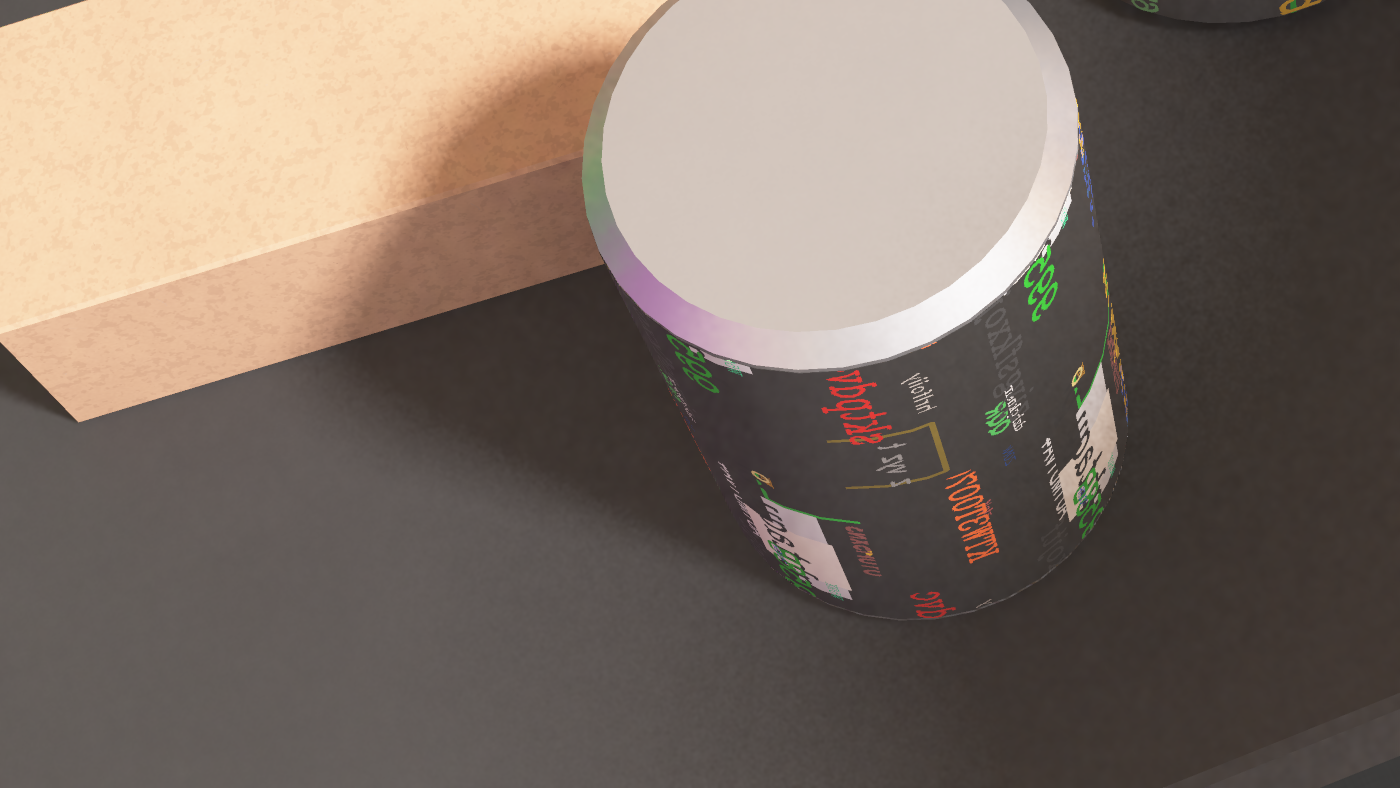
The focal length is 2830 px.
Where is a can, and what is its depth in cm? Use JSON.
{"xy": [869, 285], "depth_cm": 40.0}
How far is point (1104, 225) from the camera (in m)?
0.521
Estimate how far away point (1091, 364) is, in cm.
45.0
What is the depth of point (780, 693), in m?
0.495
